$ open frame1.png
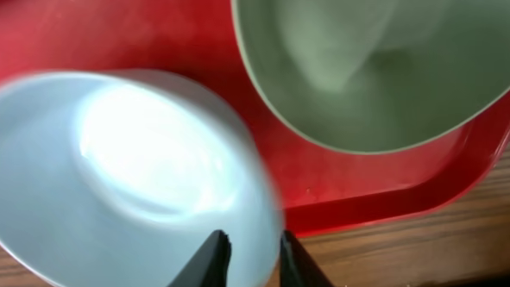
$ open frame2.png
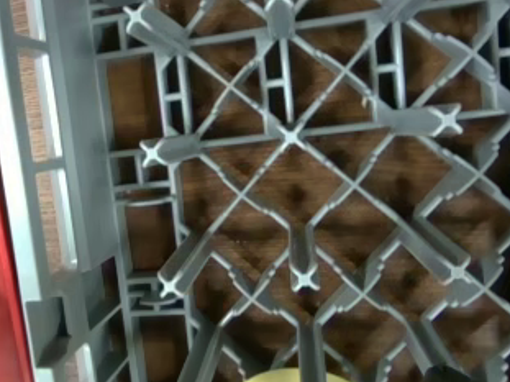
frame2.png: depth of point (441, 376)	9.5 centimeters
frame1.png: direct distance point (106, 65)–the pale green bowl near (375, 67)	13.2 centimeters
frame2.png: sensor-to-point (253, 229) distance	29.1 centimeters
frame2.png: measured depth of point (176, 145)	22.5 centimeters
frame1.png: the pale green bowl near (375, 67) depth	14.5 centimeters
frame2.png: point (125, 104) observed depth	28.4 centimeters
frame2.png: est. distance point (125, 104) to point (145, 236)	7.4 centimeters
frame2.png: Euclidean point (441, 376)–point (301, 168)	19.5 centimeters
